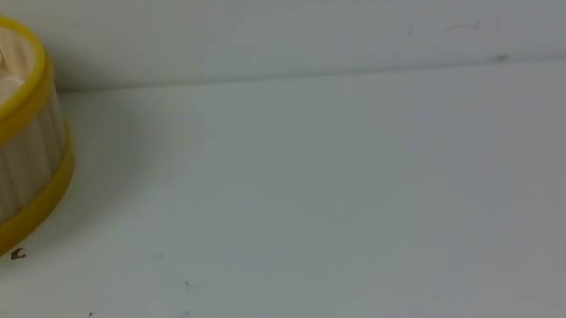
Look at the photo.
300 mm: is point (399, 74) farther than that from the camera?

Yes.

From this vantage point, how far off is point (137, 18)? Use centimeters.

About 55 cm.

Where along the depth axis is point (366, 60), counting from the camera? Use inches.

About 22 in.

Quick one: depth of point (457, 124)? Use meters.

About 0.48 m.

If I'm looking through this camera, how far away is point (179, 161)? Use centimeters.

About 47 cm.

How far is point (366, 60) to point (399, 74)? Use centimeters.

About 3 cm.

